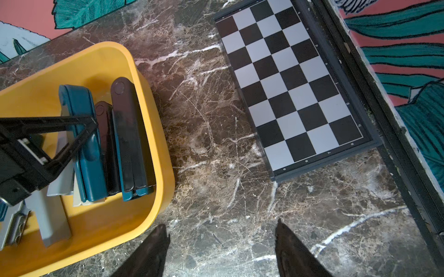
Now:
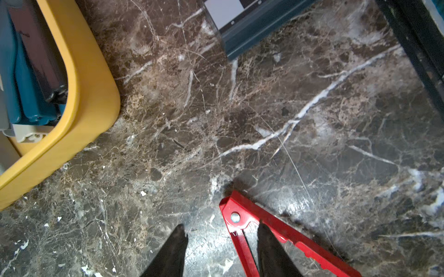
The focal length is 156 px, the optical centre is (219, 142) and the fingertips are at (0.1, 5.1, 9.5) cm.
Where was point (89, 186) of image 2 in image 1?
[122, 257]
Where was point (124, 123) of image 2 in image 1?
[170, 206]
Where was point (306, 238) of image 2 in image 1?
out of view
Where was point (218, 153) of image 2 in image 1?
[251, 257]
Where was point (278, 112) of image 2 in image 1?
[307, 234]
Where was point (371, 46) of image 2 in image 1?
[384, 201]
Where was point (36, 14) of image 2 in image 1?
[138, 130]
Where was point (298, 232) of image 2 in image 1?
out of view
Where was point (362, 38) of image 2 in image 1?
[377, 193]
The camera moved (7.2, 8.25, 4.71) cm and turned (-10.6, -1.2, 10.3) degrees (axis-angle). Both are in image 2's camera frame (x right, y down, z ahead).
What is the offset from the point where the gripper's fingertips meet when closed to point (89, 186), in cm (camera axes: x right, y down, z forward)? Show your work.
In image 1: (122, 257)
Lens distortion: small
Corrected for the turn = (122, 257) rotated by (10.6, 1.2, -10.3) degrees = (154, 229)
Shift in x = 154 - 89 = 65 px
Pixels from centre = 154 - 219 = -65 px
Depth = (focal length * move right - pixels from centre * move ahead) / shift = (156 * 7.2 - (-65) * 4.71) / 65 = (1123.2 - (-306.15)) / 65 = 1429.35 / 65 = 22.0 cm
Right of the camera: about -18.5 cm
Down from the camera: about 5.9 cm
Offset = (right, down, depth) - fingertips = (-18.5, 5.9, 22.0) - (0.1, 5.1, 9.5) = (-18.6, 0.8, 12.5) cm
Between the fingers? no
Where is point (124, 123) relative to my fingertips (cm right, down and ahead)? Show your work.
In image 1: (170, 206)
Lens distortion: small
Corrected for the turn = (170, 206) rotated by (10.6, 1.2, -10.3) degrees = (185, 181)
Shift in x = 185 - 124 = 61 px
Pixels from centre = 185 - 219 = -34 px
Depth = (focal length * move right - pixels from centre * move ahead) / shift = (156 * 7.2 - (-34) * 4.71) / 61 = (1123.2 - (-160.14)) / 61 = 1283.34 / 61 = 21.0 cm
Right of the camera: about -12.9 cm
Down from the camera: about -2.4 cm
Offset = (right, down, depth) - fingertips = (-12.9, -2.4, 21.0) - (0.1, 5.1, 9.5) = (-13.0, -7.5, 11.5) cm
Between the fingers? no
